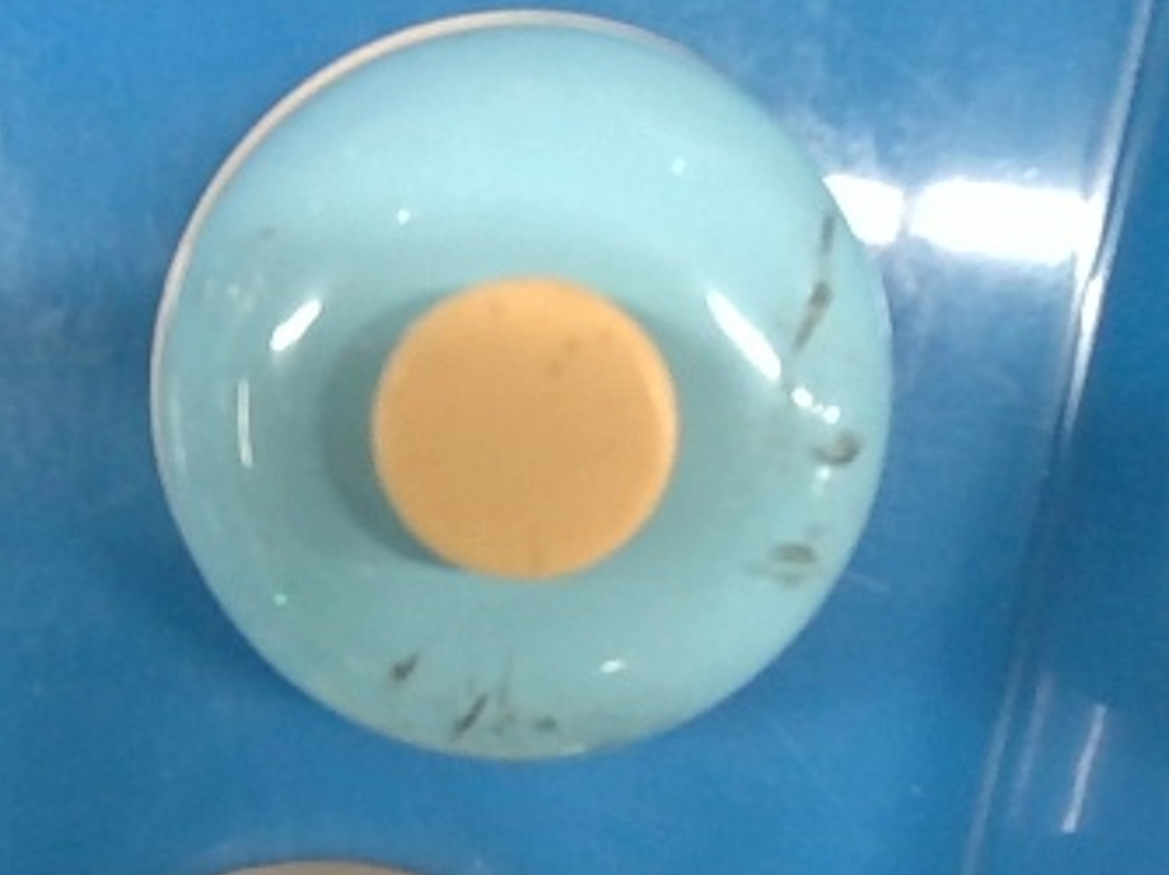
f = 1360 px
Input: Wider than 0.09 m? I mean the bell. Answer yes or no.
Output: No.
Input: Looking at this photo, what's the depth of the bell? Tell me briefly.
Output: Around 0.088 m.
